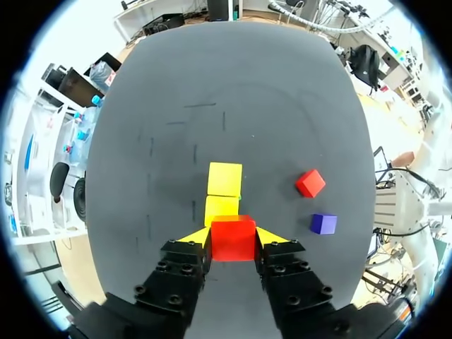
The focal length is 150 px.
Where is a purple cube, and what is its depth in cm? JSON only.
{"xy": [323, 222], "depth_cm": 18.3}
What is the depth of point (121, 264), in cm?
20.2
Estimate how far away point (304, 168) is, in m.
0.225
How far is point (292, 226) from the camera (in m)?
0.213
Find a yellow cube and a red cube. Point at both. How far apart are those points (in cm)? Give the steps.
Yellow cube: pixel (224, 176), depth: about 13.6 cm
Red cube: pixel (309, 183), depth: about 19.2 cm
Difference across the image: about 11.7 cm
Depth difference = 19.2 - 13.6 = 5.6 cm
Distance = sqrt(difference across the image^2 + depth difference^2) = sqrt(11.7^2 + 5.6^2) = 13.0 cm
